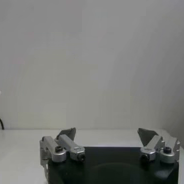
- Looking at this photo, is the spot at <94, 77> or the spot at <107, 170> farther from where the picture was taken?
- the spot at <94, 77>
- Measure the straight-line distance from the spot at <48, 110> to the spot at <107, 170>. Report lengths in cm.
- 55.9cm
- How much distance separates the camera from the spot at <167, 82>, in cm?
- 59.4cm
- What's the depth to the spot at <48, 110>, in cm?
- 65.8cm
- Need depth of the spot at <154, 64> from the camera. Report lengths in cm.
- 58.6cm
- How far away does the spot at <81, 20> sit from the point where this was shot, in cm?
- 58.4cm
